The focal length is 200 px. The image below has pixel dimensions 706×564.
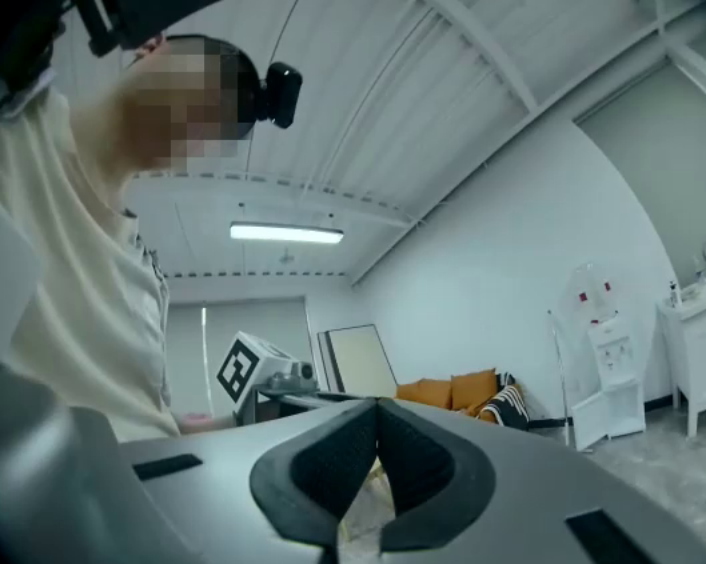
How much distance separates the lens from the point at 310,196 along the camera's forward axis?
6.803 ft

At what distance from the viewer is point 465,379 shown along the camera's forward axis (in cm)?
170.3

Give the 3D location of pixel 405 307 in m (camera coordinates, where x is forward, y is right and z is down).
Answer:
(2.958, 0.788, 0.382)

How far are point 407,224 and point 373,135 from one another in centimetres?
129.2

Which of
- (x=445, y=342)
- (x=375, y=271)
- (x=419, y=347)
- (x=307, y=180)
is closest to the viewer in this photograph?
(x=307, y=180)

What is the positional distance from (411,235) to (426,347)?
1.632 metres

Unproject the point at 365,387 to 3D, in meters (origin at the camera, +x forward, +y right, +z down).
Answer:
(2.912, 0.165, 1.660)

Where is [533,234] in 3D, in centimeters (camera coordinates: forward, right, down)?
(141.2, 162.3, -48.5)

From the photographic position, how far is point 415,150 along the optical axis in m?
1.820

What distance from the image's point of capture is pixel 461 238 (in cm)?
212.7

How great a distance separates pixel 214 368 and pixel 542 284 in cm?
427.3

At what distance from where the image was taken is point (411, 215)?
8.546ft

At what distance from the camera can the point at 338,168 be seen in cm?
191.7

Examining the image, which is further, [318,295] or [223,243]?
[318,295]

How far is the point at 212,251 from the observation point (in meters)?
2.598

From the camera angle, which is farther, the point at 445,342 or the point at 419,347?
the point at 419,347

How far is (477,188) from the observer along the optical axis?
75.82 inches

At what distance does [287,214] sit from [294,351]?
2189 mm

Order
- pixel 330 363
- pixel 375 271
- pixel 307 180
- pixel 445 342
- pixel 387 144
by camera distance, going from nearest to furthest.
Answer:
pixel 387 144
pixel 307 180
pixel 445 342
pixel 330 363
pixel 375 271

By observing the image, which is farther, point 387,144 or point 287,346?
point 287,346

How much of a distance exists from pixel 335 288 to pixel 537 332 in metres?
3.374

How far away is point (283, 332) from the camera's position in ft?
11.064

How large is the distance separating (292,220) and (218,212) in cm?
86.8
